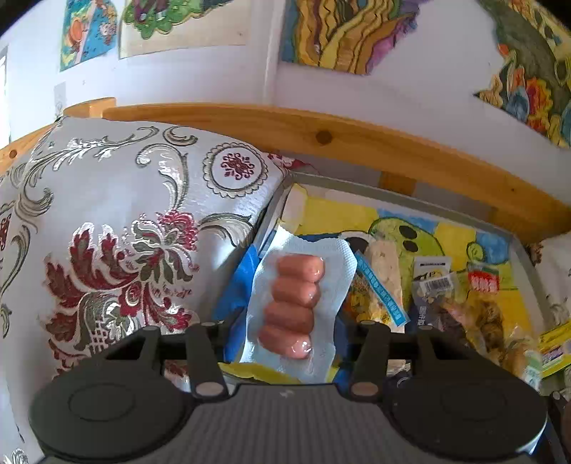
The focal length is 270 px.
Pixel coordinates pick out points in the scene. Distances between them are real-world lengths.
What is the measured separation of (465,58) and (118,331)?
520 mm

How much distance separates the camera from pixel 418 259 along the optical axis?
0.27 meters

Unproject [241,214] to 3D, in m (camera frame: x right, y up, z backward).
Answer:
(-0.043, 0.031, -0.240)

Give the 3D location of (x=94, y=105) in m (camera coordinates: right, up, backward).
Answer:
(-0.334, 0.245, -0.313)

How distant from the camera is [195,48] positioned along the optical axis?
31.2cm

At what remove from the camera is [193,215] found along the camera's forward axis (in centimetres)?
21.8

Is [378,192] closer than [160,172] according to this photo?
No

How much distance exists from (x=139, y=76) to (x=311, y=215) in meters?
0.40

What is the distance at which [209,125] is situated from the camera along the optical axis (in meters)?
0.32

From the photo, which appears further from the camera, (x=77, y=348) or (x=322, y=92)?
(x=322, y=92)

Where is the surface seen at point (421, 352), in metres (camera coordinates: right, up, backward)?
(0.043, -0.034, -0.073)

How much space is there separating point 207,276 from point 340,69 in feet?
1.05

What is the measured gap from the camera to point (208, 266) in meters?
0.21

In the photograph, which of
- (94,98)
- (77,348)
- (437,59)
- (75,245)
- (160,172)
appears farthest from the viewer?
(94,98)

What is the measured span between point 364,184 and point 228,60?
0.28m

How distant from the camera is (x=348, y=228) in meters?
0.30

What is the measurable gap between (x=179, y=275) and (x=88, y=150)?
16.8 cm

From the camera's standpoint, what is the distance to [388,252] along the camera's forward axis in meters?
0.23

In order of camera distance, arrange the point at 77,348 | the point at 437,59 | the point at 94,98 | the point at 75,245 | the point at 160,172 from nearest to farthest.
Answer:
the point at 77,348 → the point at 75,245 → the point at 160,172 → the point at 437,59 → the point at 94,98

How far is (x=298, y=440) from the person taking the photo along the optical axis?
0.137ft

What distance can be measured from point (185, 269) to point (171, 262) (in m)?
0.01

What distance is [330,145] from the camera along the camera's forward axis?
310 mm

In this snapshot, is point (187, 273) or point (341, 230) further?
point (341, 230)
